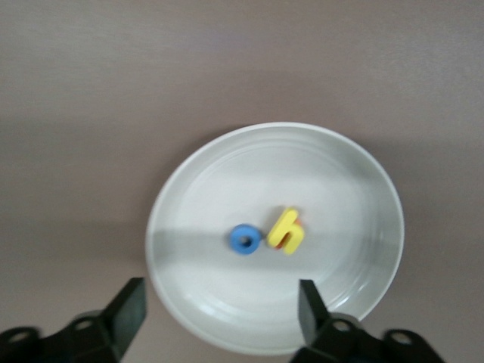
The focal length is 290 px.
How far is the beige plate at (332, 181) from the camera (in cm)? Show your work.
Actual span ≈ 20.1 cm
Opposite edges: (157, 291), (391, 180)
Apparent span = √((391 - 157)² + (291 - 180)²) = 259 px
Distance = focal length · actual span / apparent span = 290 · 20.1 / 259 = 22.5 cm
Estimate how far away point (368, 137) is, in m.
0.232
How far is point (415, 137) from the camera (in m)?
0.232
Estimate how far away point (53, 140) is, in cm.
22.6
